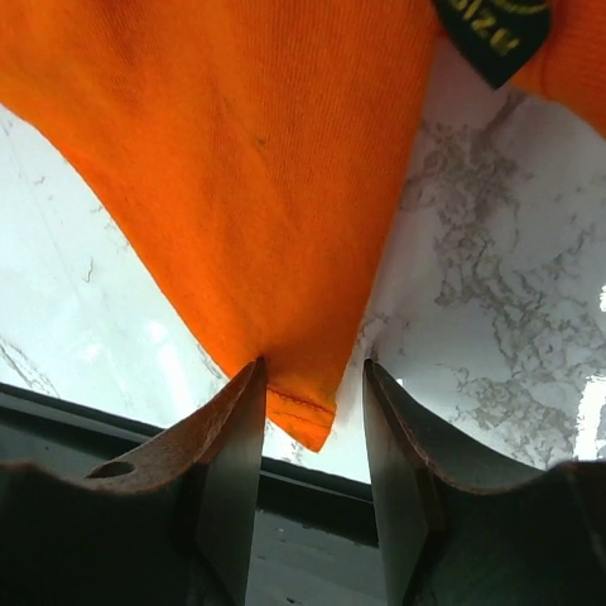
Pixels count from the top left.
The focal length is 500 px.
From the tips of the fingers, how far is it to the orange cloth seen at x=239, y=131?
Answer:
Approx. 7.2 centimeters
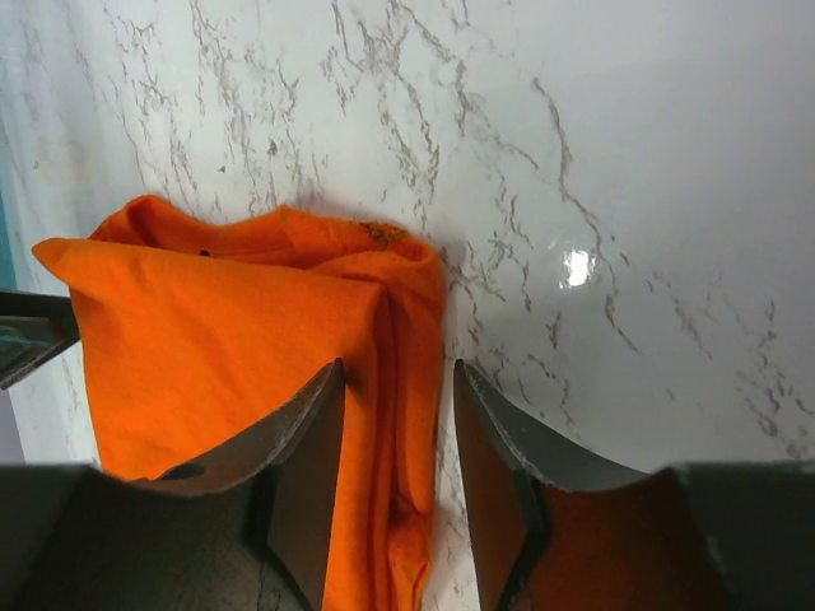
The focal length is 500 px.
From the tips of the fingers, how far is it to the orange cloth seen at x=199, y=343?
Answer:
Approx. 9.6 centimeters
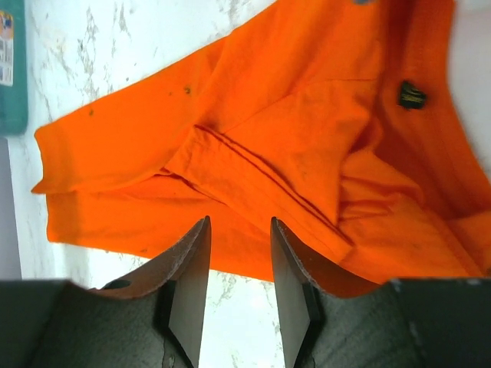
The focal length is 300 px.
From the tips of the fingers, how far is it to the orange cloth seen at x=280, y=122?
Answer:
Approx. 10.0 centimeters
